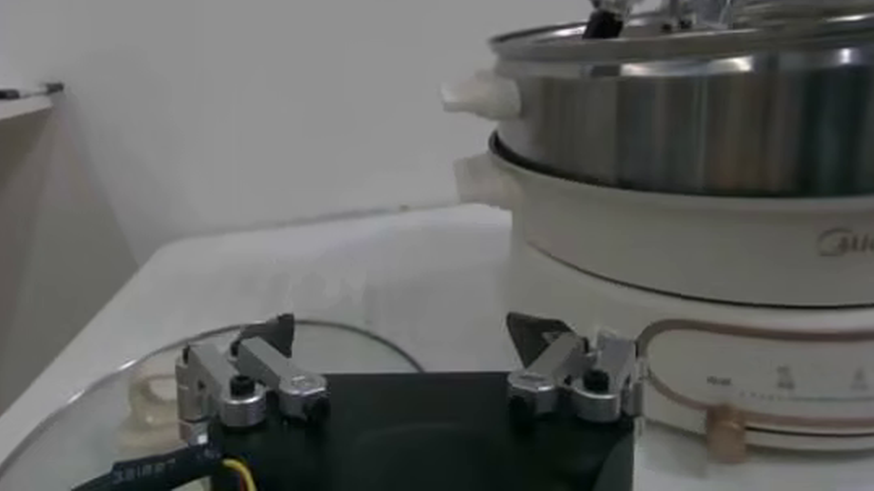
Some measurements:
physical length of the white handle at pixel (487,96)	4.8 centimeters.
